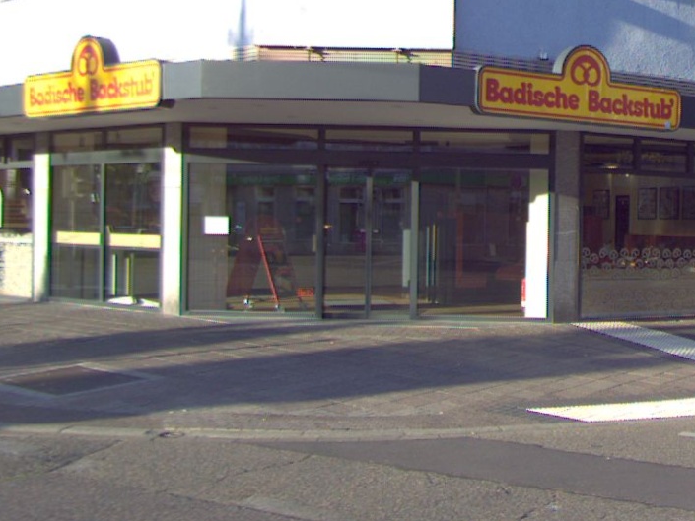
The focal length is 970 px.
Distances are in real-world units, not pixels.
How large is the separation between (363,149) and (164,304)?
3592 millimetres

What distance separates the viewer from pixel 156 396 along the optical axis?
9.31 meters

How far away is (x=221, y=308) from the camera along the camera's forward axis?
15467 mm

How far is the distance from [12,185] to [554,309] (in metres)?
10.7

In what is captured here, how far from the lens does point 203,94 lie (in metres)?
11.4

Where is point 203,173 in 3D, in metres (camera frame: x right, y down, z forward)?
(-1.99, -1.22, 15.08)

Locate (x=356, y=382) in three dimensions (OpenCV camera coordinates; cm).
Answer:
(12, 113, 965)

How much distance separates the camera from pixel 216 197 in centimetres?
1523

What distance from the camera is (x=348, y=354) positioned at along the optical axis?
36.8ft

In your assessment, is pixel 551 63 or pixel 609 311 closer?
pixel 551 63

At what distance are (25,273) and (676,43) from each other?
1116 centimetres

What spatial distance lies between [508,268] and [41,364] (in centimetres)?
815

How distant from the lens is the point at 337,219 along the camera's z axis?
26943mm

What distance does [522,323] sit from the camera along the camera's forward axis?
13.0m

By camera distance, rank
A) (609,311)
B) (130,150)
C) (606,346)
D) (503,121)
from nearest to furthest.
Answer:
(606,346) → (503,121) → (609,311) → (130,150)

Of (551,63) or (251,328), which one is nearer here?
(551,63)

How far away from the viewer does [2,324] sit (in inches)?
578

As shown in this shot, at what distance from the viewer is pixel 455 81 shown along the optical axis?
36.1ft

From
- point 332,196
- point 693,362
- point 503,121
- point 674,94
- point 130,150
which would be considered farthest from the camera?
point 332,196

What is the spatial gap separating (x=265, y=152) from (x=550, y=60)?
4.60m

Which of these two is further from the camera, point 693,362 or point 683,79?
point 683,79

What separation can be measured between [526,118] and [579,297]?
273 cm

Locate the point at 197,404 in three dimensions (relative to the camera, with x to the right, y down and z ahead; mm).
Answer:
(-1212, 1176, 8903)
